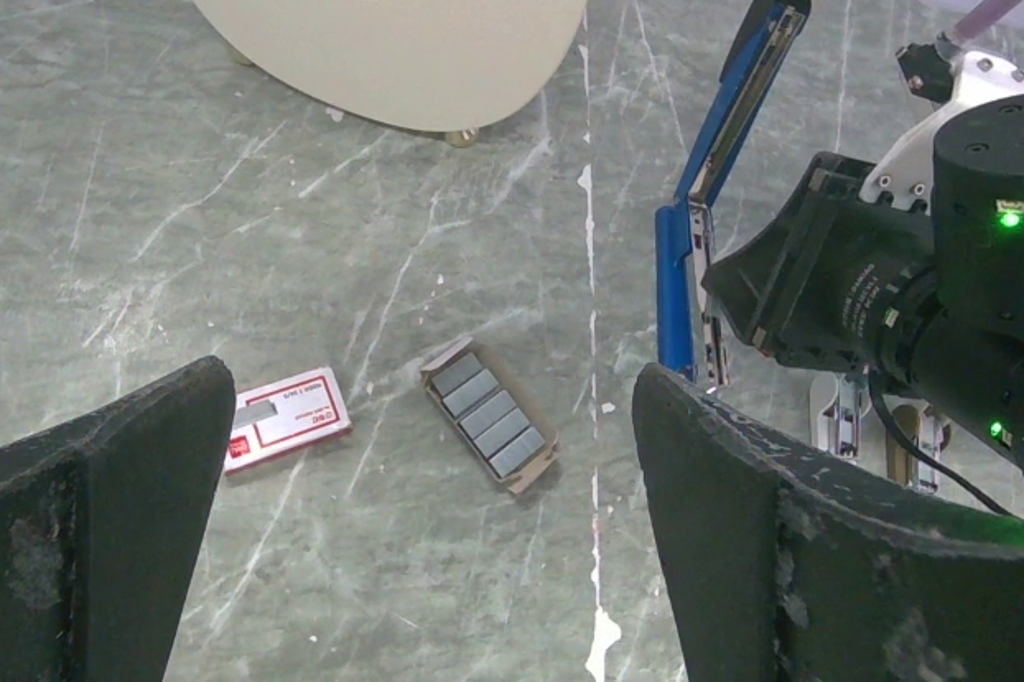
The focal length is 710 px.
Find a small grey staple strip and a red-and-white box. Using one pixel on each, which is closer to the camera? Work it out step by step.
Small grey staple strip: at (483, 384), depth ≈ 41.6 cm
Red-and-white box: at (288, 414), depth ≈ 37.3 cm
Depths: 37.3 < 41.6
Closer: red-and-white box
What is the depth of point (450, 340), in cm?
42.9
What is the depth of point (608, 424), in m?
0.430
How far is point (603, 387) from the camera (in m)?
0.439
